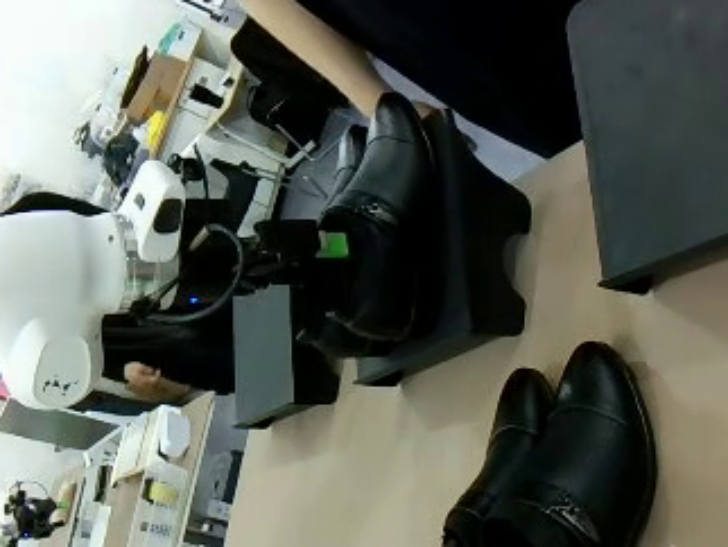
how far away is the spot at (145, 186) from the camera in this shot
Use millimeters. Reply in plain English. The spot at (145, 186) is at a depth of 684mm.
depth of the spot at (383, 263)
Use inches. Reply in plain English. Relative to the camera, the spot at (383, 263) sits at a depth of 30.2in.
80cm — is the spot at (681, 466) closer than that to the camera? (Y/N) Y
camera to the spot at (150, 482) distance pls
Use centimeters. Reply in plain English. Measured from the camera, the spot at (150, 482) is 199.9cm away.
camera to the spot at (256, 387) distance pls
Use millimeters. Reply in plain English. Along the camera's viewing axis, the spot at (256, 387) is 1152mm out.
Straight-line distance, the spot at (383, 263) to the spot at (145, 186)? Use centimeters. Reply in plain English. distance from the spot at (383, 263) to the spot at (145, 186) is roughly 22.9cm
